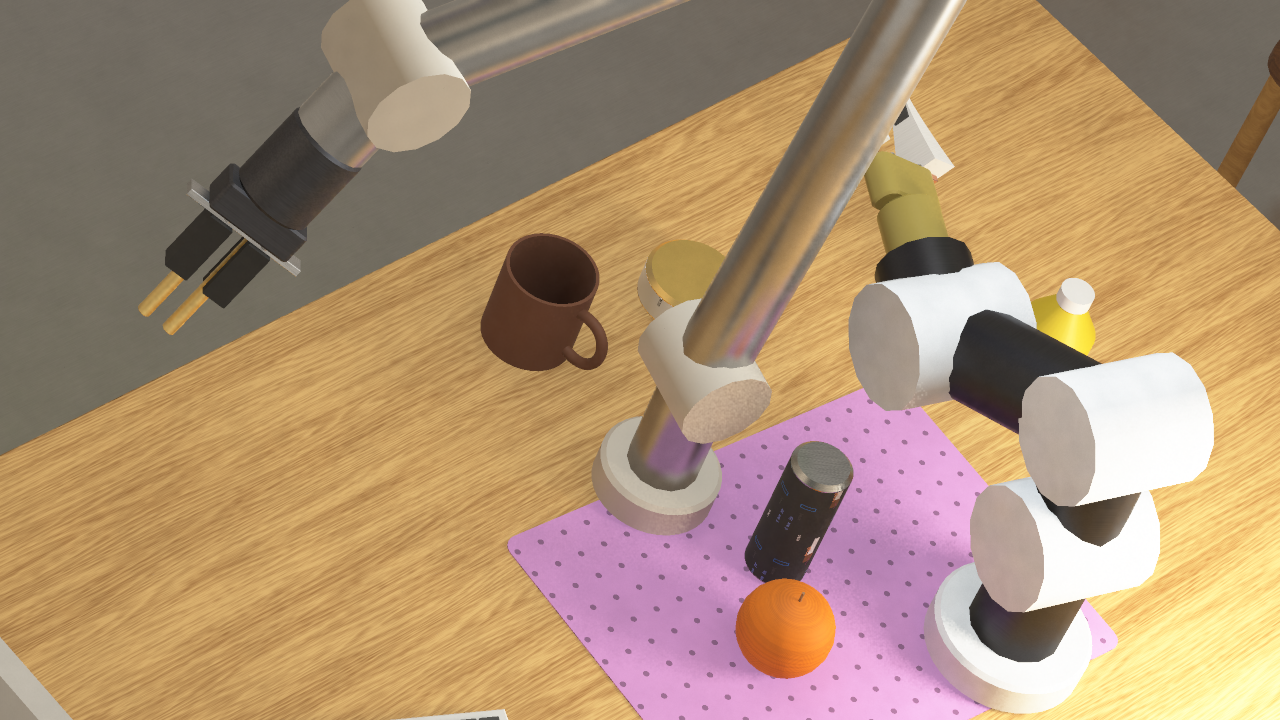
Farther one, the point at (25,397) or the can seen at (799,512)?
The point at (25,397).

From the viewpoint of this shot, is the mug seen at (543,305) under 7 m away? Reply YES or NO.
YES.

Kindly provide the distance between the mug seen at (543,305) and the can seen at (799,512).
0.28 m.

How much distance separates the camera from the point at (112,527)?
3.73 m.

